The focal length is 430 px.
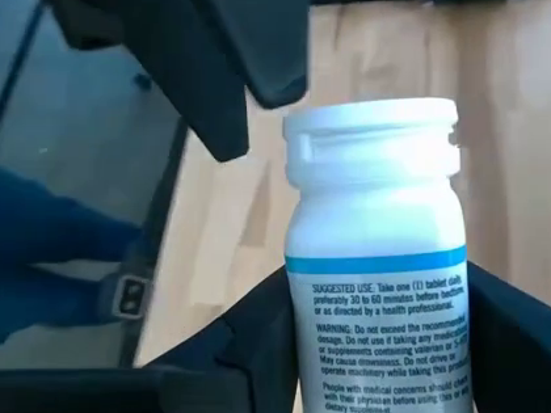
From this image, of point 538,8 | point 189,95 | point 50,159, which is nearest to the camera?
point 189,95

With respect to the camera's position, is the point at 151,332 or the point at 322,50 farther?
the point at 322,50

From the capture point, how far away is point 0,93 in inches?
82.90

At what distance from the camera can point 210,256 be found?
0.518m

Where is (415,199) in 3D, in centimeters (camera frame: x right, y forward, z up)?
(2.6, 7.7, 0.1)

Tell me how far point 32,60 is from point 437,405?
2432 millimetres

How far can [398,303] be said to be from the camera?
0.247ft

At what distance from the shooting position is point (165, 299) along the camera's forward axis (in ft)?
1.699

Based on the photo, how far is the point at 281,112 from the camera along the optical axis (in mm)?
553

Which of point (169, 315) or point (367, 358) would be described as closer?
point (367, 358)

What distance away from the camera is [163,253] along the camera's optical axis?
0.541 meters

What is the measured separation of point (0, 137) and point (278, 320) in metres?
2.280

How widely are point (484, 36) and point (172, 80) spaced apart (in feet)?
1.588

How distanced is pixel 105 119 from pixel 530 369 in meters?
1.956

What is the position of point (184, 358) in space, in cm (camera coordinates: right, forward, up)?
(-1.3, 6.3, -2.2)

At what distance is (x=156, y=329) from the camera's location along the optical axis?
1.669 ft

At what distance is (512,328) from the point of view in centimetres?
6.6

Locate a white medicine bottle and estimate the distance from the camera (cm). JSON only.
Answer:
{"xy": [373, 232], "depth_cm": 7.7}
